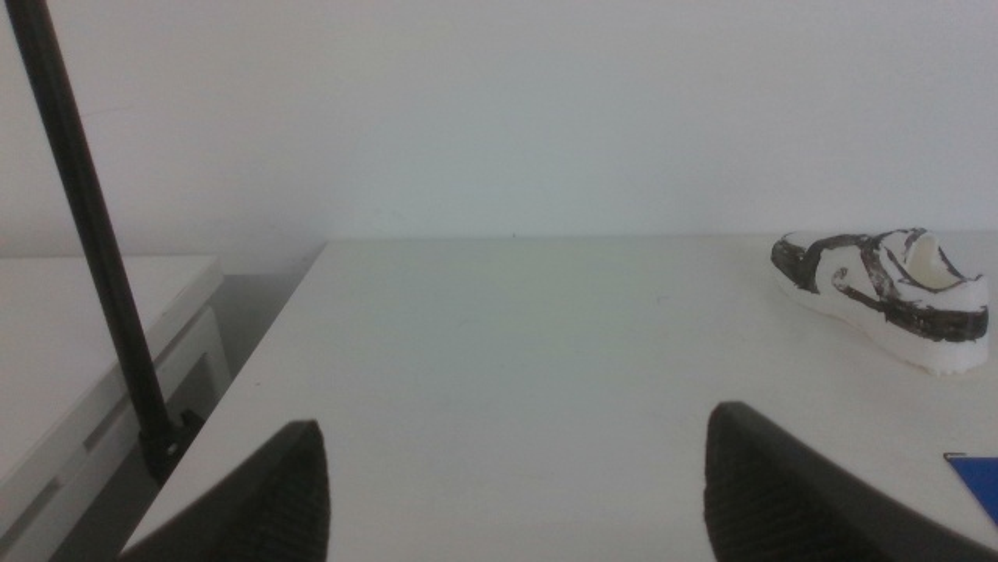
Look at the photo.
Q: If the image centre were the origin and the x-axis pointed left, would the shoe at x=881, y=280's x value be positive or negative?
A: negative
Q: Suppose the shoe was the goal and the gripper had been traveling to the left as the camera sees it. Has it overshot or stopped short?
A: overshot
